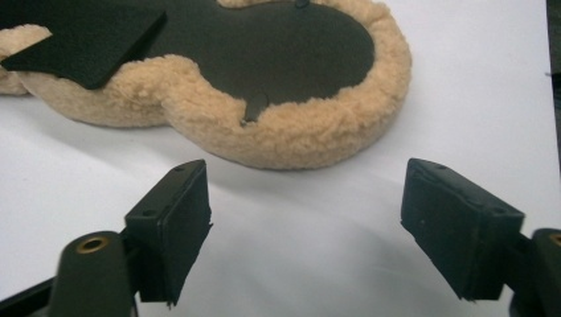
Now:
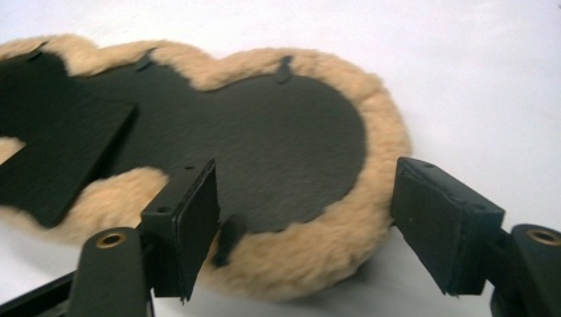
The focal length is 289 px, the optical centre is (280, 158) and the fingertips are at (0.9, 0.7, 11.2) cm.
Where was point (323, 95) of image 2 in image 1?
[337, 19]
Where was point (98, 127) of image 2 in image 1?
[129, 25]
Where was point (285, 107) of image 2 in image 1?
[301, 25]
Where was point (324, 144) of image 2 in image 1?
[336, 54]
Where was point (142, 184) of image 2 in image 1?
[176, 64]
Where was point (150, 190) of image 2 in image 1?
[184, 69]
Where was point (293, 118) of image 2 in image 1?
[308, 34]
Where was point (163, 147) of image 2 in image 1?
[191, 43]
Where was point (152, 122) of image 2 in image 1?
[181, 27]
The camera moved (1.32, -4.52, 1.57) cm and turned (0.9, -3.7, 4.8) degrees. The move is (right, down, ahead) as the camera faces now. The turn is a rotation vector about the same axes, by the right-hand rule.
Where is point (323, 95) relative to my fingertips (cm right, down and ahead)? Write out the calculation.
In image 1: (337, 19)
Lens distortion: small
Corrected for the turn = (337, 19) rotated by (-0.9, 3.7, -4.8) degrees = (344, 18)
Parallax in y = 18 - 95 = -77 px
Pixels from centre = 18 - 158 = -140 px
Depth = (focal length × move down - pixels from centre × move ahead) / parallax = (289 × (-4.52) - (-140) × 1.57) / (-77) = (-1306.28 - (-219.8)) / (-77) = -1086.48 / (-77) = 14.1 cm
Right of the camera = (x - centre x) × depth / focal length = (323 - 280) × 14.1 / 289 = 2.1 cm
Down from the camera = (y - centre y) × depth / focal length = (95 - 158) × 14.1 / 289 = -3.1 cm
Offset = (right, down, depth) - fingertips = (2.1, -3.1, 14.1) - (0.9, 0.7, 11.2) = (1.2, -3.8, 2.9) cm
If I closed now, would that point be between the fingertips? no
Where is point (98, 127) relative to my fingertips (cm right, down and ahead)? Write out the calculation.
In image 1: (129, 25)
Lens distortion: small
Corrected for the turn = (129, 25) rotated by (-0.9, 3.7, -4.8) degrees = (143, 46)
Parallax in y = 46 - 127 = -81 px
Pixels from centre = 46 - 158 = -112 px
Depth = (focal length × move down - pixels from centre × move ahead) / parallax = (289 × (-4.52) - (-112) × 1.57) / (-81) = (-1306.28 - (-175.84)) / (-81) = -1130.44 / (-81) = 14.0 cm
Right of the camera = (x - centre x) × depth / focal length = (98 - 280) × 14.0 / 289 = -8.8 cm
Down from the camera = (y - centre y) × depth / focal length = (127 - 158) × 14.0 / 289 = -1.5 cm
Offset = (right, down, depth) - fingertips = (-8.8, -1.5, 14.0) - (0.9, 0.7, 11.2) = (-9.7, -2.2, 2.8) cm
If I closed now, would that point be between the fingertips? no
